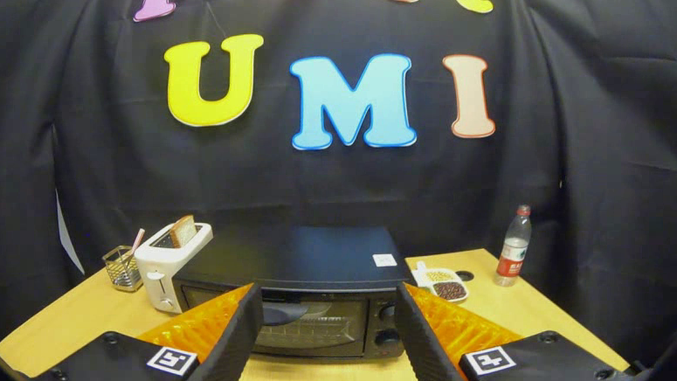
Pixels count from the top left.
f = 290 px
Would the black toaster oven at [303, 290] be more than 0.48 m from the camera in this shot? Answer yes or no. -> no
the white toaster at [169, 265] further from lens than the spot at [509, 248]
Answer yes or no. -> no
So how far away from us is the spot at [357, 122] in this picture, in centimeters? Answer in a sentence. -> The spot at [357, 122] lies at roughly 80.6 cm from the camera.
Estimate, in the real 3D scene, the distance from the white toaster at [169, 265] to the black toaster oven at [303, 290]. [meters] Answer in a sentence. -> Measured in 3D, the distance from the white toaster at [169, 265] to the black toaster oven at [303, 290] is 0.267 m.
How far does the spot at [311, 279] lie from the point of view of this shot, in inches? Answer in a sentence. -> The camera sees the spot at [311, 279] at a depth of 13.9 in.
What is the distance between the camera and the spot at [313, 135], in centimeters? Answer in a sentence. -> Along the camera's viewing axis, the spot at [313, 135] is 79.8 cm out.
